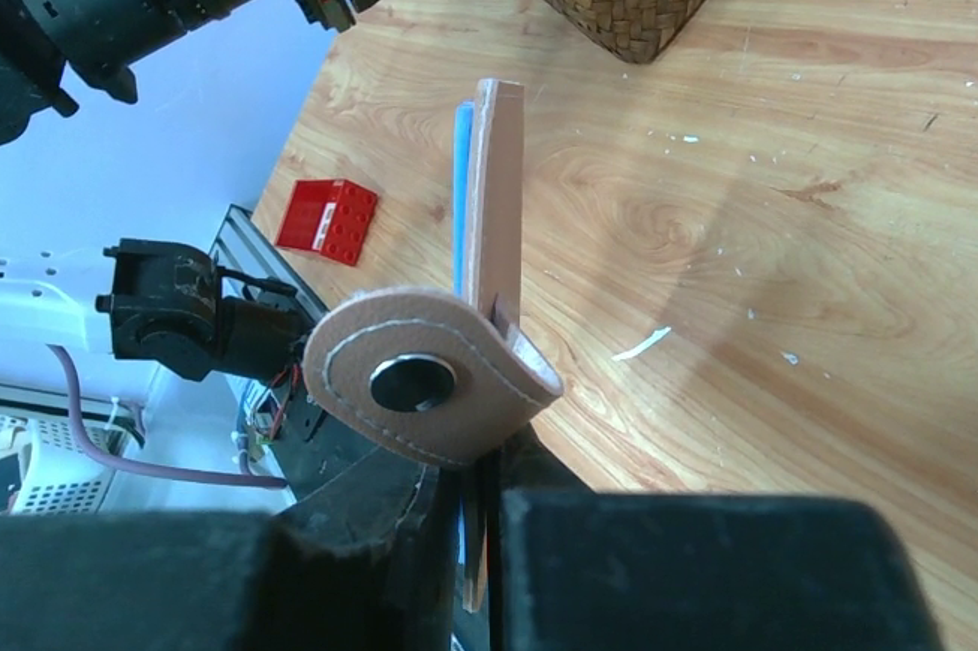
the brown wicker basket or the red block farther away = red block
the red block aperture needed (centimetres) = 6.1
